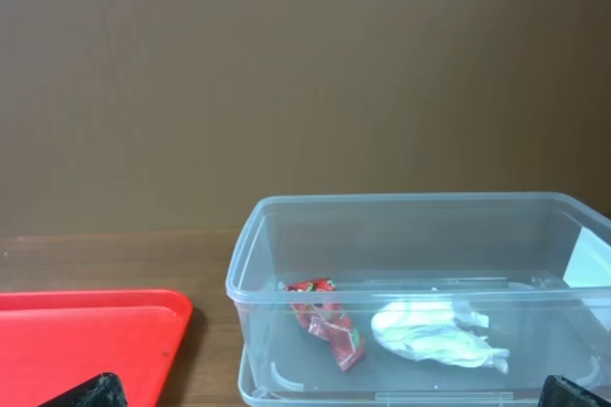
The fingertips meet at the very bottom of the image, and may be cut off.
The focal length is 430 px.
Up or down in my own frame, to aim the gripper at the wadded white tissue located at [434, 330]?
down
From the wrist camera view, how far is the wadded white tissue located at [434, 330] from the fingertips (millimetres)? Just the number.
223
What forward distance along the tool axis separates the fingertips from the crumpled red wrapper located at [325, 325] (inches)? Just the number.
6.8
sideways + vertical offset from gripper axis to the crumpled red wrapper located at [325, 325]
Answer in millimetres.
left: 5, then down: 108
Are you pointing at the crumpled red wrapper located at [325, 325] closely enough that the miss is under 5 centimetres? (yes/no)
no
